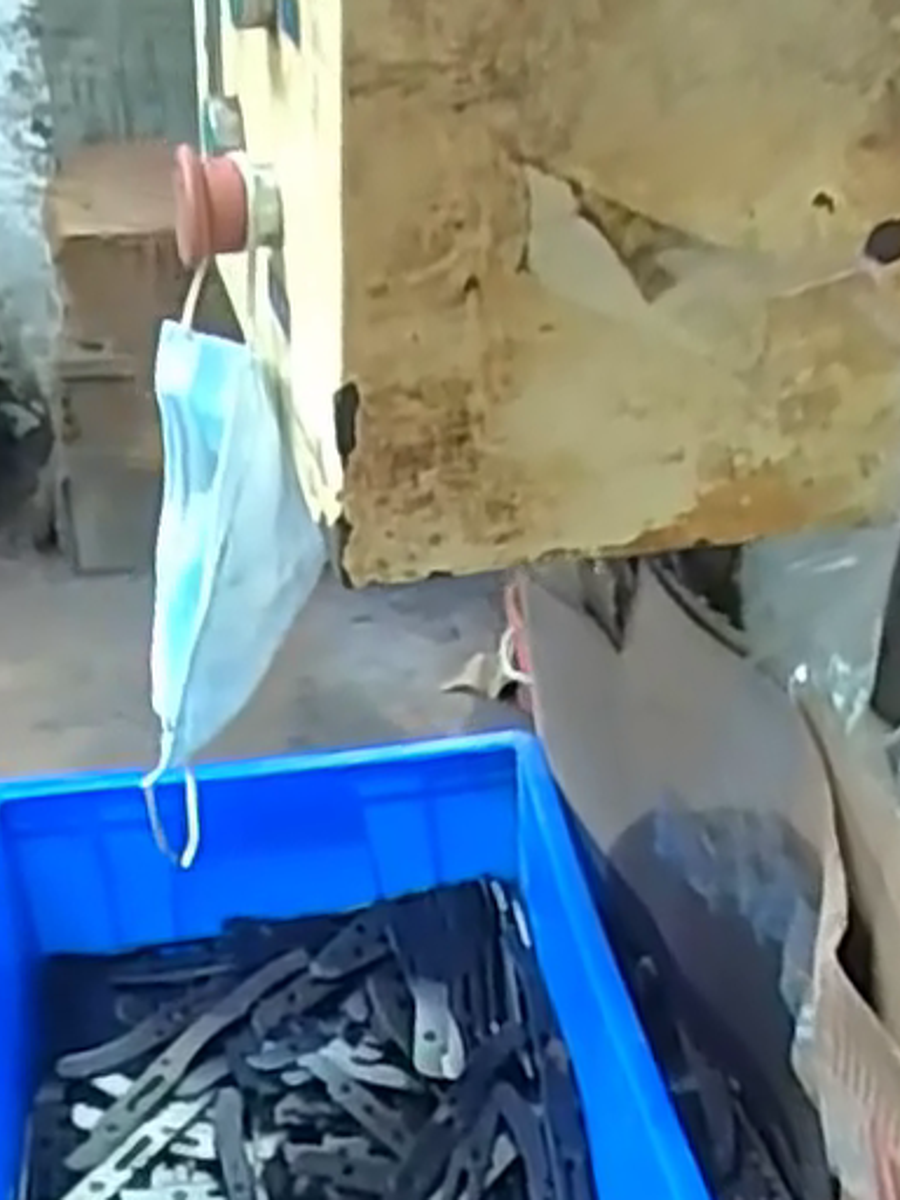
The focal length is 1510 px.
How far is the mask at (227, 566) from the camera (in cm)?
56.2
